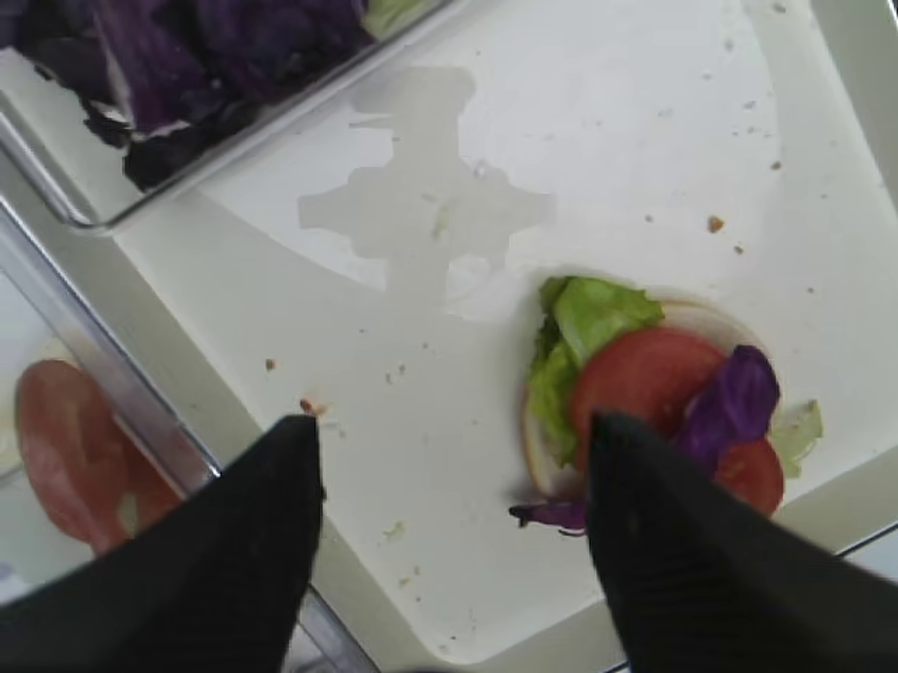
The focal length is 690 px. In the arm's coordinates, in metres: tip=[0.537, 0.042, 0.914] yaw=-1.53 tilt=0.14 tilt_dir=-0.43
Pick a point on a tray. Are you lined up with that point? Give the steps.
Tray: pixel (535, 143)
Going straight down, the gripper lands at: (426, 299)
Offset right in the picture ≈ 0.036 m
Offset up in the picture ≈ 0.053 m
Picture right, in the arm's axes = (cos(yaw), sin(yaw)) = (cos(-1.53), sin(-1.53)) = (0.041, -0.999)
Picture up, in the arm's axes = (-sin(yaw), cos(yaw)) = (0.999, 0.041)
Move = offset right · picture right + offset up · picture up = 0.036 · (0.041, -0.999) + 0.053 · (0.999, 0.041) = (0.054, -0.034) m
New position = tip + move = (0.537, 0.042) + (0.054, -0.034) = (0.591, 0.008) m
Length of the move = √(0.054² + (-0.034)²) = 0.064 m
Lined up (within 0.02 m)? 0.064 ≥ 0.02, so no
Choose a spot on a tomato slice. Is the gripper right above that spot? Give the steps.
Tomato slice: pixel (749, 473)
Going straight down, the gripper lands at: (426, 299)
Offset right in the picture ≈ 0.108 m
Offset up in the picture ≈ -0.056 m
Picture right, in the arm's axes = (cos(yaw), sin(yaw)) = (cos(-1.53), sin(-1.53)) = (0.041, -0.999)
Picture up, in the arm's axes = (-sin(yaw), cos(yaw)) = (0.999, 0.041)
Move = offset right · picture right + offset up · picture up = 0.108 · (0.041, -0.999) + (-0.056) · (0.999, 0.041) = (-0.052, -0.110) m
New position = tip + move = (0.537, 0.042) + (-0.052, -0.110) = (0.485, -0.068) m
Length of the move = √((-0.052)² + (-0.110)²) = 0.122 m
Lined up (within 0.02 m)? 0.122 ≥ 0.02, so no
